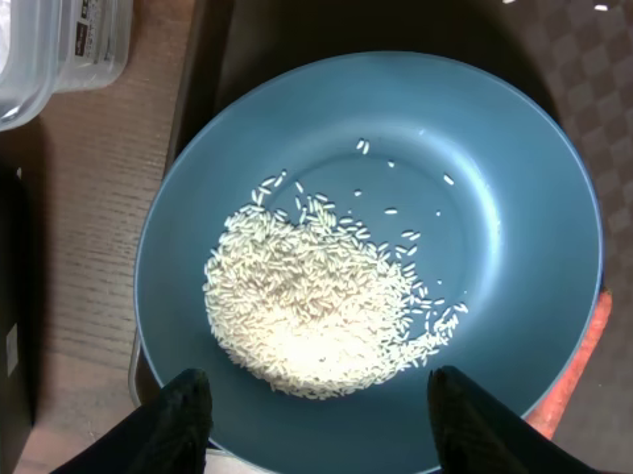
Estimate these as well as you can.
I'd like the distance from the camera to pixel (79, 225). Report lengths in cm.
Maybe 20.8 centimetres.

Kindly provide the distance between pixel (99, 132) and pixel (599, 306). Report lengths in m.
Straight line: 0.274 metres.

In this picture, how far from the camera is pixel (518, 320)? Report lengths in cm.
22.0 centimetres from the camera.

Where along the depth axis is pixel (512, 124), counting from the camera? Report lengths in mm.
Pixel (512, 124) sits about 173 millimetres away.

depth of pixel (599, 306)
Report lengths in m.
Somewhere near 0.235 metres.

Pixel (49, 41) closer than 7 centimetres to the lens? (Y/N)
N

